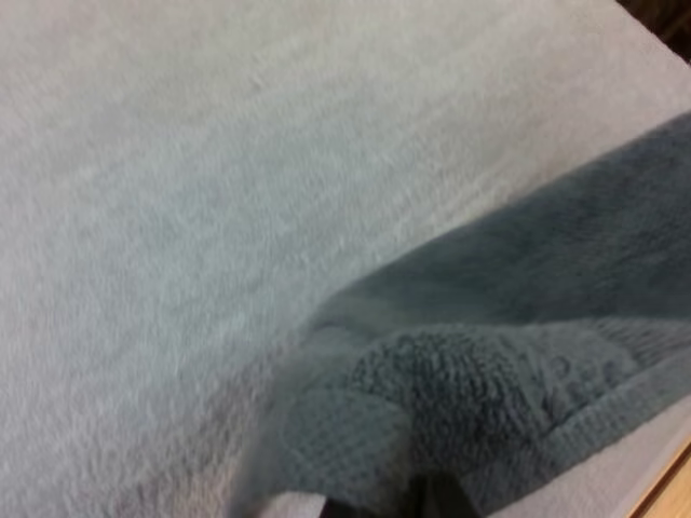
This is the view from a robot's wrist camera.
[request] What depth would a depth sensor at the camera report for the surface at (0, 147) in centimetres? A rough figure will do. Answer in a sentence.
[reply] The depth of the surface at (0, 147) is 31 cm.
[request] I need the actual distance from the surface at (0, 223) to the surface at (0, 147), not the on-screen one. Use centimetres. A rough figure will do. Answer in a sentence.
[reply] The estimated distance from the surface at (0, 147) to the surface at (0, 223) is 4 cm.
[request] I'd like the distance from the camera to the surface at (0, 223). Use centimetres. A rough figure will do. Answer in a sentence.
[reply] Looking through the camera, the surface at (0, 223) is about 30 cm away.
